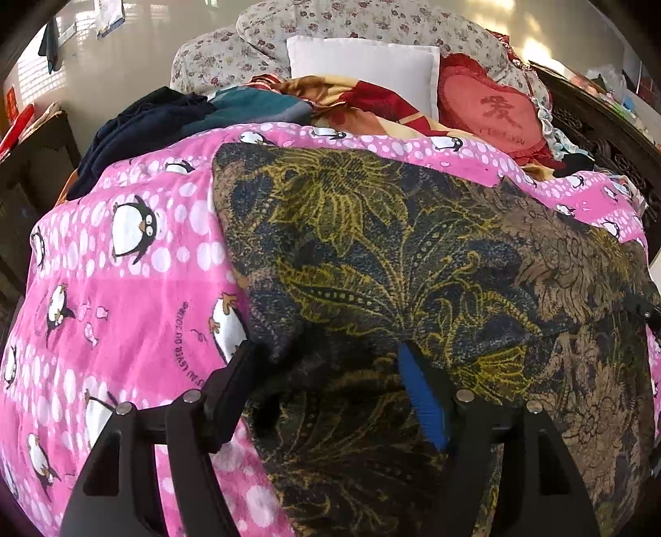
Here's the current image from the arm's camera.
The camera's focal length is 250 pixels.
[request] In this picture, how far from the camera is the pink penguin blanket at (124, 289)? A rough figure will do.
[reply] 129 millimetres
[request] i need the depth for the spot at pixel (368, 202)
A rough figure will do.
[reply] 129 millimetres
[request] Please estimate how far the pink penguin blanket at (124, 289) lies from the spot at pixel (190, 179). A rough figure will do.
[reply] 88 millimetres
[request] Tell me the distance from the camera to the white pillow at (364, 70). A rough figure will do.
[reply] 440 millimetres
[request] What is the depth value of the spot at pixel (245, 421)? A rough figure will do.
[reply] 97 millimetres
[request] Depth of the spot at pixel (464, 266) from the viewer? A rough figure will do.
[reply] 121 millimetres
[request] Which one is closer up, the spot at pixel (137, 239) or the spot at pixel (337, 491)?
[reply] The spot at pixel (337, 491)
